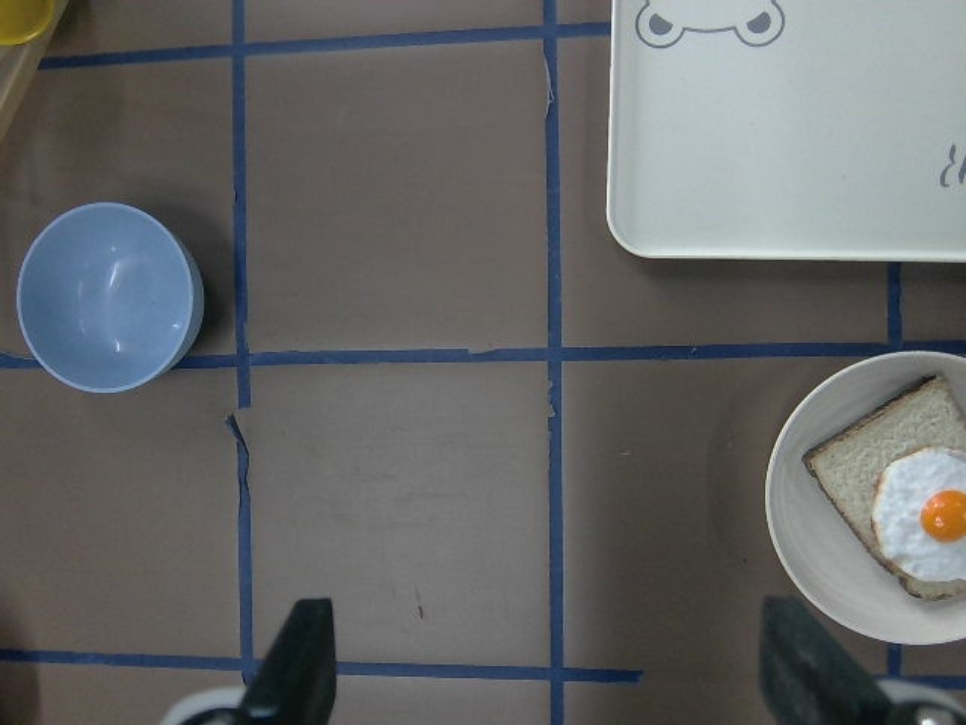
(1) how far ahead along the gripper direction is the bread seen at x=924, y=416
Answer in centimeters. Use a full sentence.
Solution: The bread seen at x=924, y=416 lies ahead of the gripper tips, along the gripper axis, by 32.1cm.
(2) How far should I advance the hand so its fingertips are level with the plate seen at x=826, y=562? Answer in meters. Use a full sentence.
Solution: The remaining forward travel before the fingers are even with the plate seen at x=826, y=562 is 0.330m.
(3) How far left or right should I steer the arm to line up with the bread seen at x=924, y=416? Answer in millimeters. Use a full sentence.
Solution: The side offset from the fingertips to the bread seen at x=924, y=416 works out to 284mm to the right.
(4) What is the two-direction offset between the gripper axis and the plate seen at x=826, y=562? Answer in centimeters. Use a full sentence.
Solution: The alignment correction needed for the plate seen at x=826, y=562 in the gripper frame is 22.7cm to the right and 12.1cm down.
